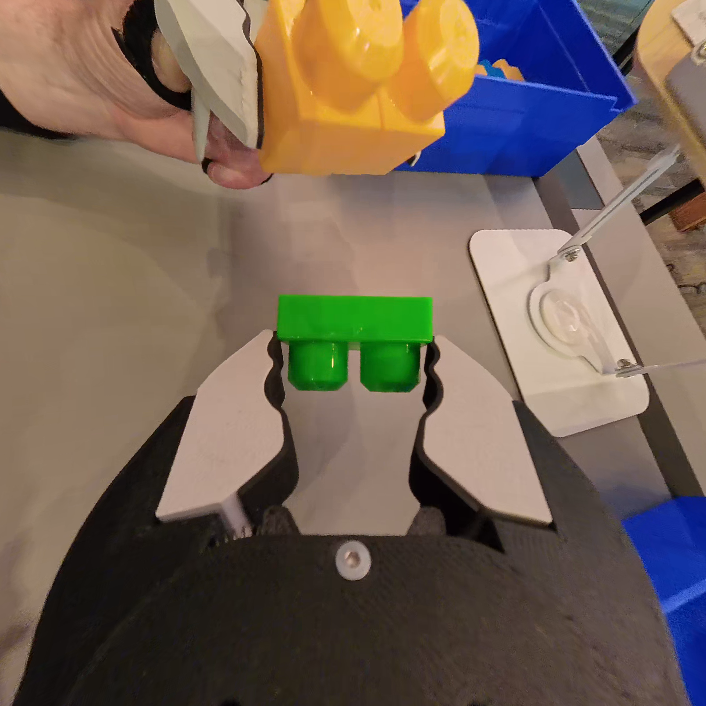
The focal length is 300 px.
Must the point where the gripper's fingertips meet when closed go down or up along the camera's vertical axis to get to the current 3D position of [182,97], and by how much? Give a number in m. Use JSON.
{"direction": "up", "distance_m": 0.107}

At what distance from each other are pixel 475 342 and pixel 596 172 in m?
0.384

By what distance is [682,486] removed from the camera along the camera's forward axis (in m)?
0.299

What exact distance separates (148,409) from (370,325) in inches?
6.62

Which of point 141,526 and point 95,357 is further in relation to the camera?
point 95,357

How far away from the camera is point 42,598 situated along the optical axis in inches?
6.15

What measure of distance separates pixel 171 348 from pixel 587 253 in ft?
1.541

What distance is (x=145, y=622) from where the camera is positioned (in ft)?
0.142

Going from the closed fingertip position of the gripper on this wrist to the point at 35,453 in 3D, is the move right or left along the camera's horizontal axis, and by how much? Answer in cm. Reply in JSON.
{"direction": "left", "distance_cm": 18.6}

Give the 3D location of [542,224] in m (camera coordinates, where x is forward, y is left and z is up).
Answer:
(0.366, -0.235, 0.159)

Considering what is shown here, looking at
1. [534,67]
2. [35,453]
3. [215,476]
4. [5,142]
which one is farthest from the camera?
[534,67]

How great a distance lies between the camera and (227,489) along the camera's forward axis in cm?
6.5

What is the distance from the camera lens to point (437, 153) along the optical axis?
31.1cm

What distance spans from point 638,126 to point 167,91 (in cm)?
348.2

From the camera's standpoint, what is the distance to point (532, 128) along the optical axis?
0.303 meters

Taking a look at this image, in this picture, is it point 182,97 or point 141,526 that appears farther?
point 182,97

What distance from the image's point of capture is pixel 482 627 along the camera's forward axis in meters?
0.043

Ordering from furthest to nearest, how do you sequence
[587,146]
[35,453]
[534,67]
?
[587,146]
[534,67]
[35,453]

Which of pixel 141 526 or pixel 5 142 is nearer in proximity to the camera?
pixel 141 526

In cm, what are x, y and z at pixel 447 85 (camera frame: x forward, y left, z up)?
(9.2, -3.0, 8.3)

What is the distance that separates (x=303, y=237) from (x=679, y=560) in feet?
1.121

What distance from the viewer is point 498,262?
12.62 inches

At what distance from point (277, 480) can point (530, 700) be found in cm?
5.4

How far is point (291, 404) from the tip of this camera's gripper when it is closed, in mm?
101

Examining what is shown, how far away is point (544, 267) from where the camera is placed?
1.109 ft

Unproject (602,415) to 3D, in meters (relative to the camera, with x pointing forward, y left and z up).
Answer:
(0.294, -0.248, -0.062)

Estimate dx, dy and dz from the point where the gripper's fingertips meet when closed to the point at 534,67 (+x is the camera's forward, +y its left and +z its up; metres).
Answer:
(0.236, -0.233, 0.360)
